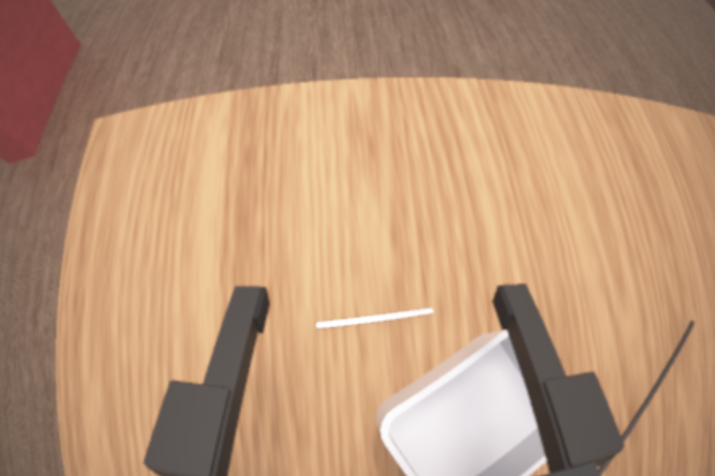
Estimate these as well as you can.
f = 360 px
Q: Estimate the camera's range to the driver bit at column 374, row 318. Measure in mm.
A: 209 mm
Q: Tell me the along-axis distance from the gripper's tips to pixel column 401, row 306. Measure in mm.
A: 48 mm
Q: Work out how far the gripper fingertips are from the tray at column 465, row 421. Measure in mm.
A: 115 mm
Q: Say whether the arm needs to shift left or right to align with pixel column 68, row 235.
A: left
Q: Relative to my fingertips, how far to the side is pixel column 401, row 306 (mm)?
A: 17 mm to the right
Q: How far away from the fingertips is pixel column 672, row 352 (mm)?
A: 268 mm
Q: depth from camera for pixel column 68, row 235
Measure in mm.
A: 229 mm
